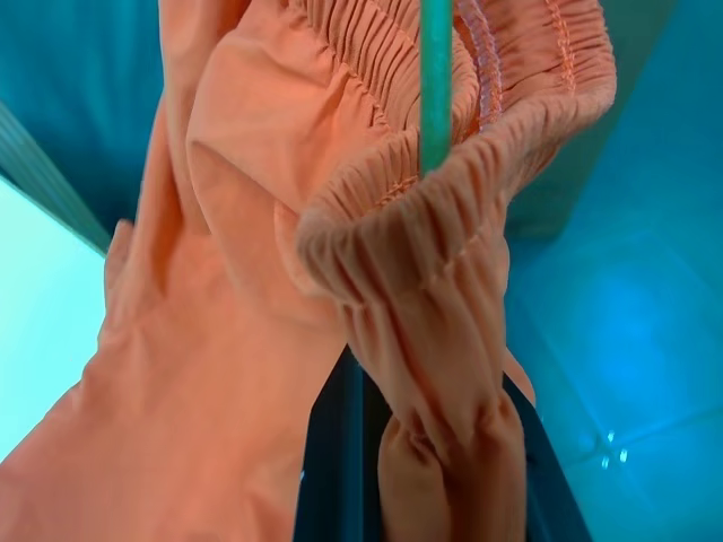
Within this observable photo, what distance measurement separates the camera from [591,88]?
0.08 meters

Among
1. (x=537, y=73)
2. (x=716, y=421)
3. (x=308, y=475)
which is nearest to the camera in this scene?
(x=308, y=475)

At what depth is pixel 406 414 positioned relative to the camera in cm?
6.5

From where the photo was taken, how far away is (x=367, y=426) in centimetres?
6.3

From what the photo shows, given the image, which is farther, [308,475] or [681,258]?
[681,258]

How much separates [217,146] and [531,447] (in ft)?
0.32

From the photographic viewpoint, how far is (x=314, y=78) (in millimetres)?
108

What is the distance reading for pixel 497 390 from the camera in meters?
0.06

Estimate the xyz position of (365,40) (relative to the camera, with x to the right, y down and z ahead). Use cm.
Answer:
(0.2, -5.3, 10.1)

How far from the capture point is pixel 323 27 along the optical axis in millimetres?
109

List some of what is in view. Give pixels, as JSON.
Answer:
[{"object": "thin wire", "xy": [434, 80]}]

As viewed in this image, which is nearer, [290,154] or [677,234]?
[290,154]

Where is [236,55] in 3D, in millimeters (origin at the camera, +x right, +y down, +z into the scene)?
(-31, -57, 115)

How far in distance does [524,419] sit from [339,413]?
27mm

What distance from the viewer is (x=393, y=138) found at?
0.07 metres

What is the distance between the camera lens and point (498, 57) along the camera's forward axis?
8.4 cm

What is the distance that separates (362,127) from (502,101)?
3.3cm

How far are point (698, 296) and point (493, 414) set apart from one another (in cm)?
102.4
